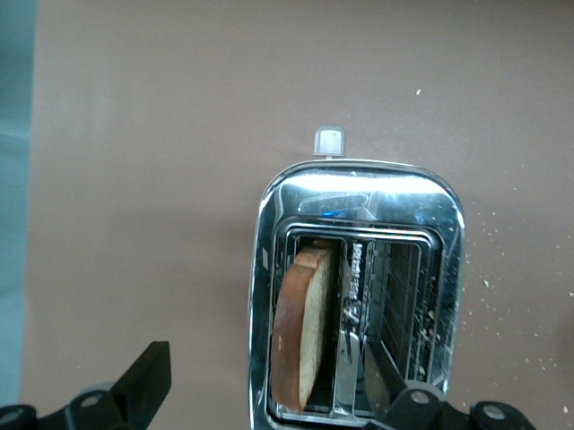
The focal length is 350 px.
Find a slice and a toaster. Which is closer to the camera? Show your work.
Slice: at (298, 338), depth ≈ 21.0 cm
Toaster: at (391, 215), depth ≈ 24.0 cm
Comparison: 21.0 < 24.0
Closer to the camera: slice
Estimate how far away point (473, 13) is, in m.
0.39
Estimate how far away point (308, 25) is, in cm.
40.4
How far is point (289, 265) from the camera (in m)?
0.25
